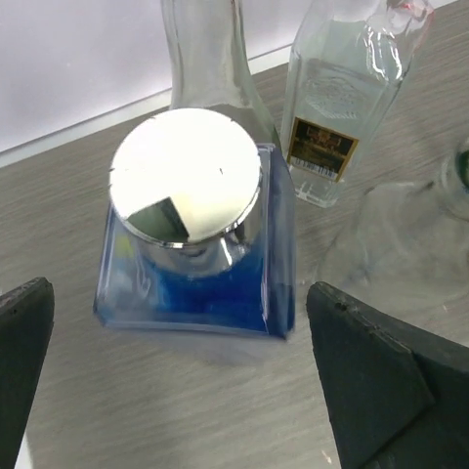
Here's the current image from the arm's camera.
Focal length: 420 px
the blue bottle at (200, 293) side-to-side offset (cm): 0.8 to the right
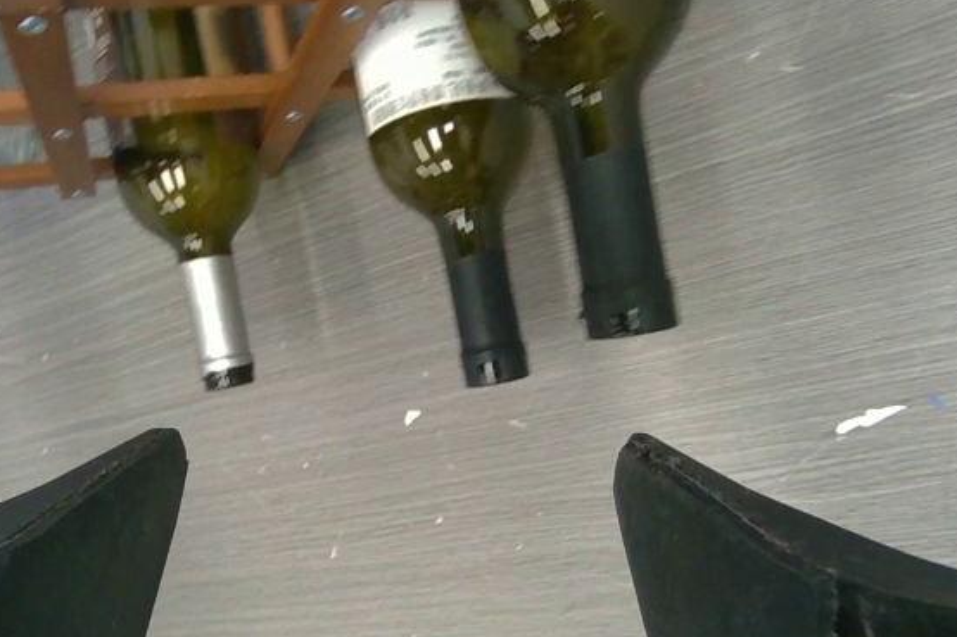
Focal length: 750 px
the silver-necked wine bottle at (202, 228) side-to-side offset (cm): 10.1 to the left
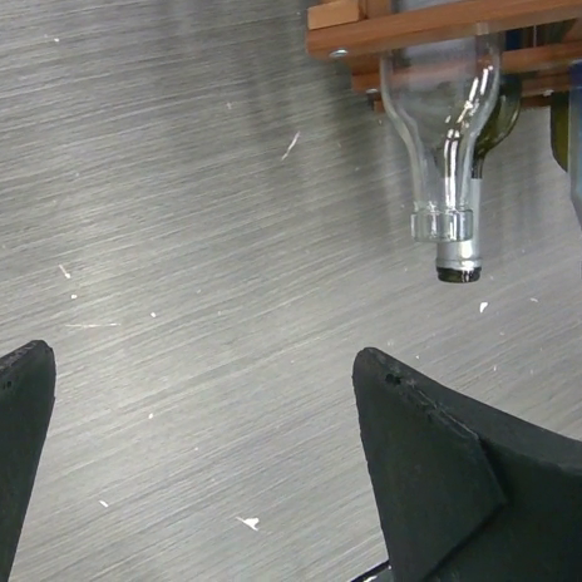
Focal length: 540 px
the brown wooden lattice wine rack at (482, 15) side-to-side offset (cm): 10.2 to the right
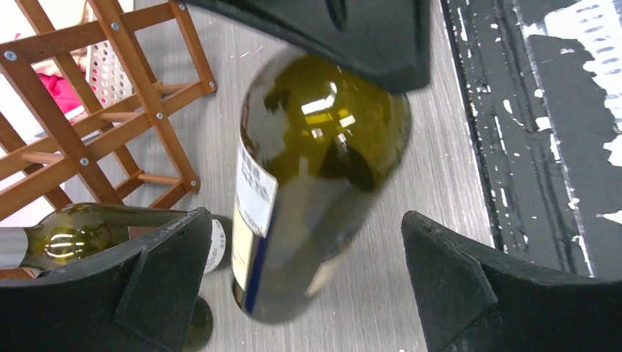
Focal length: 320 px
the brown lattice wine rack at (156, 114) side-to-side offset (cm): 18.8 to the left
